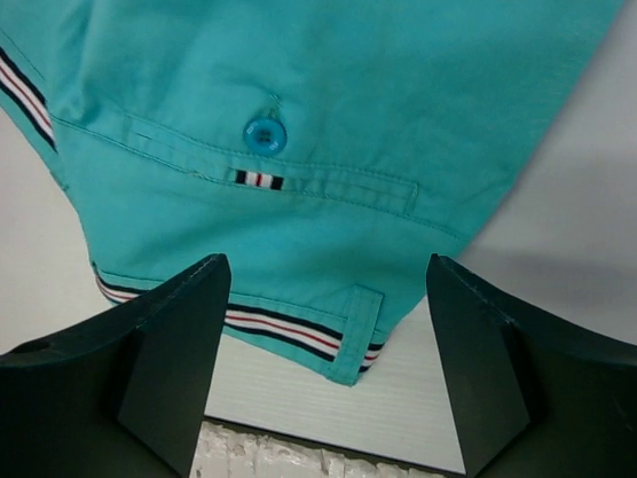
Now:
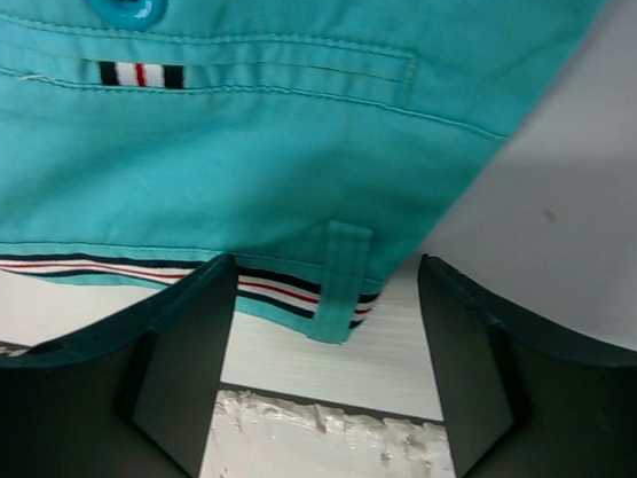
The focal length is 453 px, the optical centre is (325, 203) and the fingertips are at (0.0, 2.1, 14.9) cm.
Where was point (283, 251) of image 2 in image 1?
[319, 304]
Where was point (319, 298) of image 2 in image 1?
[339, 344]
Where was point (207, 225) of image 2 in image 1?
[272, 280]
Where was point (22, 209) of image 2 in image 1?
[154, 254]
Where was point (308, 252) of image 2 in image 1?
[337, 307]
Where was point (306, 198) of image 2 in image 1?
[342, 267]
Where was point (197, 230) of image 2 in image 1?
[265, 284]
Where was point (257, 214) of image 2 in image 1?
[306, 277]
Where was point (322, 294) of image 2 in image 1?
[342, 341]
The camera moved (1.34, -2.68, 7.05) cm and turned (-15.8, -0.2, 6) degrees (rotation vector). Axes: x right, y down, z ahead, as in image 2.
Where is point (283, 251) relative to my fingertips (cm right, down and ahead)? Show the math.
In image 1: (319, 304)
Lens distortion: small
Without the rotation = (319, 304) rotated by (15.8, 0.2, -6) degrees = (325, 178)
Disparity in y = 178 - 251 = -73 px
Pixels from centre = 178 - 203 = -25 px
Depth = (focal length * move down - pixels from centre * move ahead) / disparity = (453 * (-2.68) - (-25) * 7.05) / (-73) = (-1214.04 - (-176.25)) / (-73) = -1037.79 / (-73) = 14.2 cm
Right of the camera = (x - centre x) * depth / focal length = (283 - 325) * 14.2 / 453 = -1.3 cm
Down from the camera = (y - centre y) * depth / focal length = (251 - 203) * 14.2 / 453 = 1.5 cm
From the fingertips = (right, down, depth) - fingertips = (-1.3, 1.5, 14.2) - (0.0, 2.1, 14.9) = (-1.3, -0.6, -0.7) cm
Between the fingers? maybe
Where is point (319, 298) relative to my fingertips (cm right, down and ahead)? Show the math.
In image 1: (339, 344)
Lens distortion: small
Without the rotation = (339, 344) rotated by (15.8, 0.2, -6) degrees = (348, 213)
Disparity in y = 213 - 298 = -85 px
Pixels from centre = 213 - 203 = 10 px
Depth = (focal length * move down - pixels from centre * move ahead) / disparity = (453 * (-2.68) - 10 * 7.05) / (-85) = (-1214.04 - 70.5) / (-85) = -1284.54 / (-85) = 15.1 cm
Right of the camera = (x - centre x) * depth / focal length = (319 - 325) * 15.1 / 453 = -0.2 cm
Down from the camera = (y - centre y) * depth / focal length = (298 - 203) * 15.1 / 453 = 3.2 cm
From the fingertips = (right, down, depth) - fingertips = (-0.2, 3.2, 15.1) - (0.0, 2.1, 14.9) = (-0.2, 1.1, 0.2) cm
Between the fingers? yes
